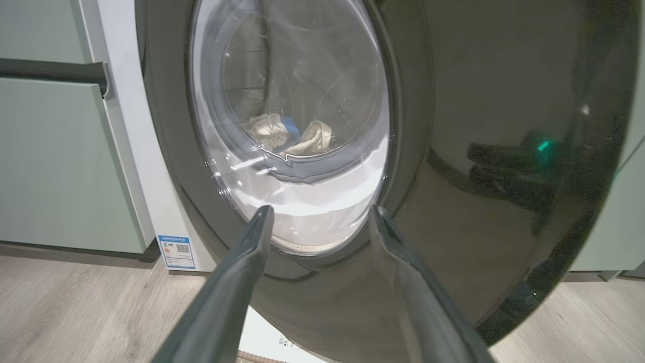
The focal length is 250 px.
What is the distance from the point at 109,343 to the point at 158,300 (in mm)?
114

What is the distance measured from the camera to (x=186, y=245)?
54.8 cm

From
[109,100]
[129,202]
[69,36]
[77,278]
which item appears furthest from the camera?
[77,278]

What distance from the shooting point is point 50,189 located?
450 mm

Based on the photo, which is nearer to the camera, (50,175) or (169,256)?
(50,175)

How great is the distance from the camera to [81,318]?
1.661ft

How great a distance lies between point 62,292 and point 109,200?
12.06 inches

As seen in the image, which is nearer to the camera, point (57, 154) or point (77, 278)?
point (57, 154)

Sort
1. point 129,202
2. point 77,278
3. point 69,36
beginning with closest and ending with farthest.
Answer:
point 69,36 < point 129,202 < point 77,278

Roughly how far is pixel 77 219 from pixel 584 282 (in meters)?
1.463

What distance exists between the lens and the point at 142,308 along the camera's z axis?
54.4cm

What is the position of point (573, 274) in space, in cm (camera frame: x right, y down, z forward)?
(88.3, 33.8, 80.7)

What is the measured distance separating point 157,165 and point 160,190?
0.059 metres

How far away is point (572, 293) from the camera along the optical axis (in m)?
0.732

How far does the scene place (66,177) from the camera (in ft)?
1.435

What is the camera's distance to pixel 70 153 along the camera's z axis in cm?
41.3

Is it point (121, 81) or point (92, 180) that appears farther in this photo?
point (92, 180)

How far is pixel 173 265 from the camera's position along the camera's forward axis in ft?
1.938

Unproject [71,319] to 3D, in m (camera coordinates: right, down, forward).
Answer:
(-0.545, 0.311, 0.501)

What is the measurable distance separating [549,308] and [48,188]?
126.0cm

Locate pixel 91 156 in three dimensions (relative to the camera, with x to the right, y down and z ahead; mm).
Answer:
(-407, -37, 421)

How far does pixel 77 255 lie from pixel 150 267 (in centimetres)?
21.4

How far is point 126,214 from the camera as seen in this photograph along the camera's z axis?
1.628ft
